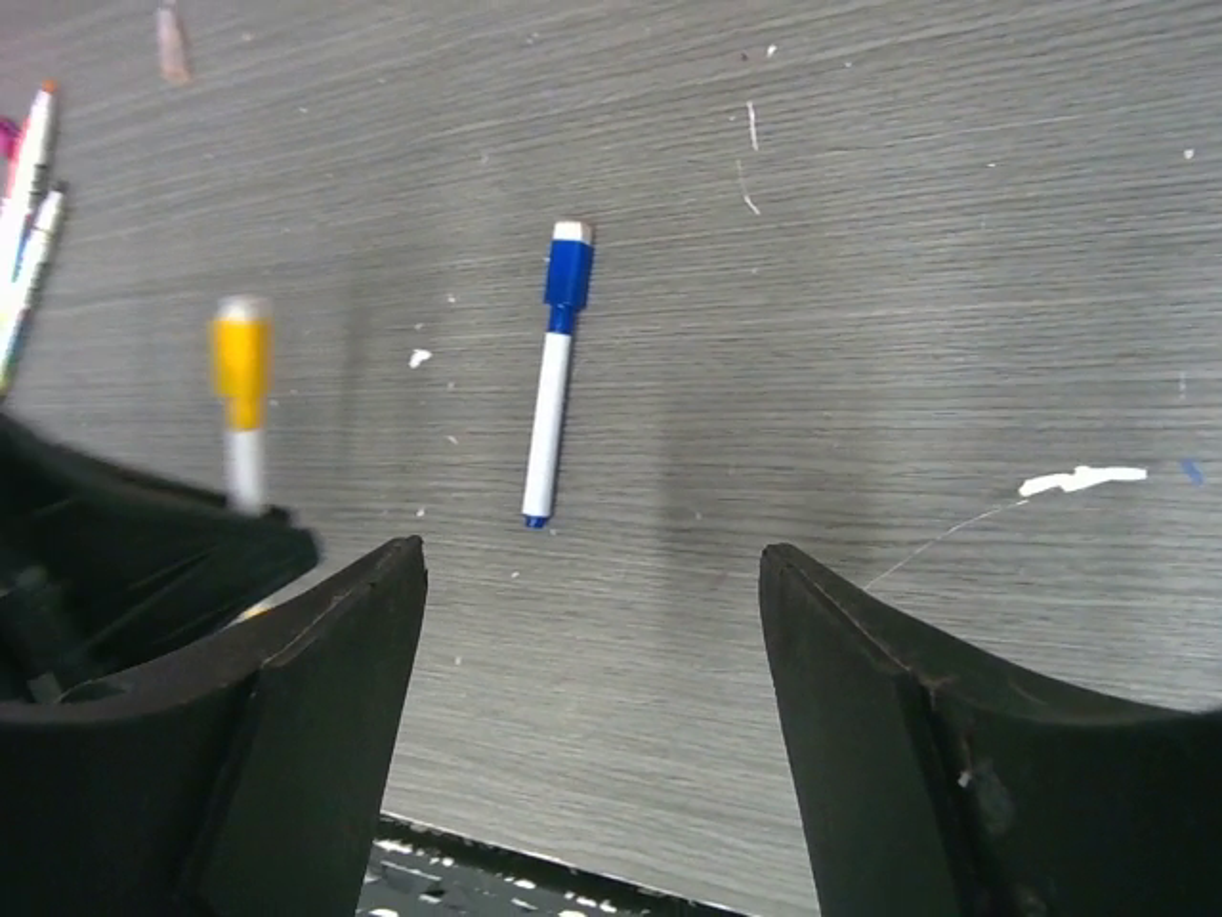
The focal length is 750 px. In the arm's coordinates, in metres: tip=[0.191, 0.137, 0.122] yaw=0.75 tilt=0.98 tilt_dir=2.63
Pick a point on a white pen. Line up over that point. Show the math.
White pen: pixel (31, 272)
Going straight down, the gripper lands at: (735, 530)
Gap right in the image ≈ -0.383 m
Gap up in the image ≈ 0.134 m
Image right, in the arm's axes = (cos(yaw), sin(yaw)) = (cos(0.75), sin(0.75)) = (0.732, 0.682)
Image up, in the arm's axes = (-sin(yaw), cos(yaw)) = (-0.682, 0.732)
Move = gap right × image right + gap up × image up = -0.383 × (0.732, 0.682) + 0.134 × (-0.682, 0.732) = (-0.372, -0.163) m
New position = tip + move = (0.191, 0.137) + (-0.372, -0.163) = (-0.181, -0.026) m
Length of the move = √((-0.372)² + (-0.163)²) = 0.406 m
Lined up already (within 0.02 m)? 0.406 ≥ 0.02, so no
